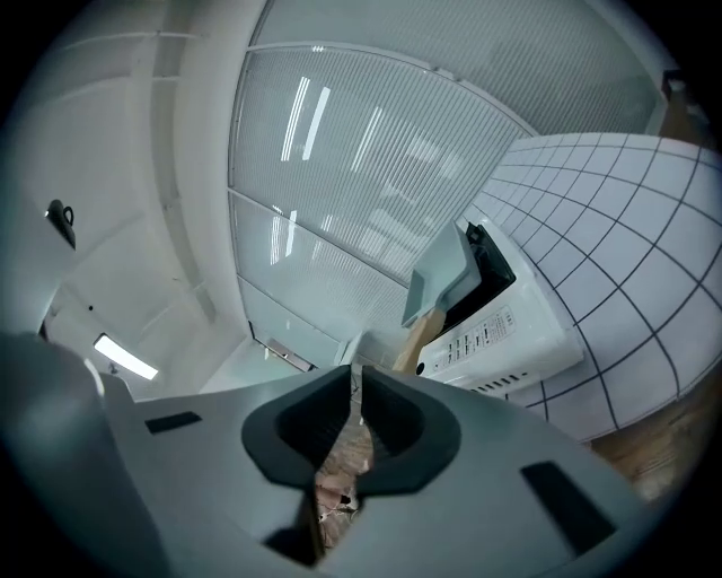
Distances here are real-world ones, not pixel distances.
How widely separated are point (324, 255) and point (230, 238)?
3.494 ft

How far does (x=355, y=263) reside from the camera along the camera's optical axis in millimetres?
1143

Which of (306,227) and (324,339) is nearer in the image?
(306,227)

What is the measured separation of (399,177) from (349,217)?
36.5cm

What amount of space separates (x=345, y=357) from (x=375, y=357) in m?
0.447

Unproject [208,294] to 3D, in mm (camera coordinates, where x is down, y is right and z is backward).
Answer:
(138, -2861, -2567)

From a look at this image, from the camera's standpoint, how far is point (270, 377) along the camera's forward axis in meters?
2.913

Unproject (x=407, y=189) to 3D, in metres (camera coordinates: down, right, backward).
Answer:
(-0.477, 0.227, -0.755)

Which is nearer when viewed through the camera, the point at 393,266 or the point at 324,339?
the point at 393,266

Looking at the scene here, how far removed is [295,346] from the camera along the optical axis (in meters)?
2.426

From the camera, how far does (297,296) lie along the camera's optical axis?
159.4 cm

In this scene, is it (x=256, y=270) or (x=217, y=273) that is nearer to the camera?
(x=256, y=270)

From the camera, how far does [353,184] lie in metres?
0.832

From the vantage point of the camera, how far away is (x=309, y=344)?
2197mm

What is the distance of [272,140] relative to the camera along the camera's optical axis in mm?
785

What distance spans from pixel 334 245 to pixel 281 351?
308.2 centimetres

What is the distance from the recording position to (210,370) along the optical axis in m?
2.416

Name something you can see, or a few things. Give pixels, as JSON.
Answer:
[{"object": "pan", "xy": [446, 277]}]
